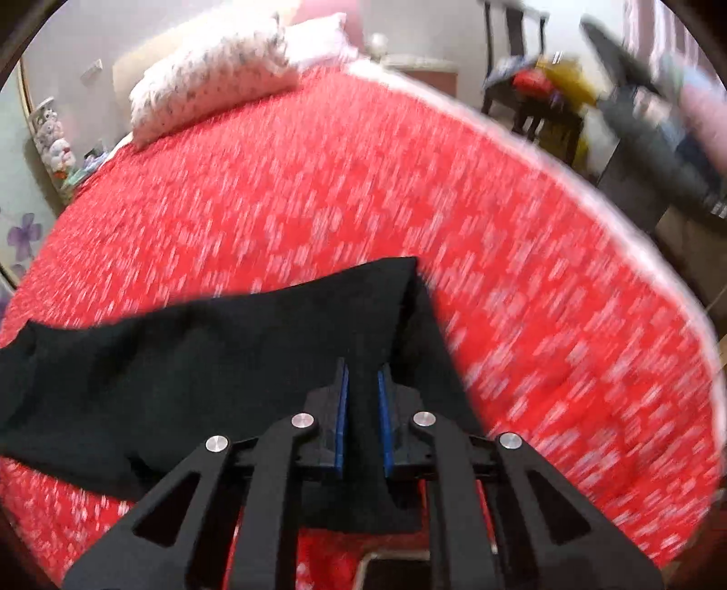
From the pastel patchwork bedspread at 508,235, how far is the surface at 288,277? No pastel patchwork bedspread in view, so I can't say.
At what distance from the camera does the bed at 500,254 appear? 22.4 centimetres, roughly.
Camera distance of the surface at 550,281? It's about 20.0 centimetres away.
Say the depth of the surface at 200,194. 36.0 centimetres or so.
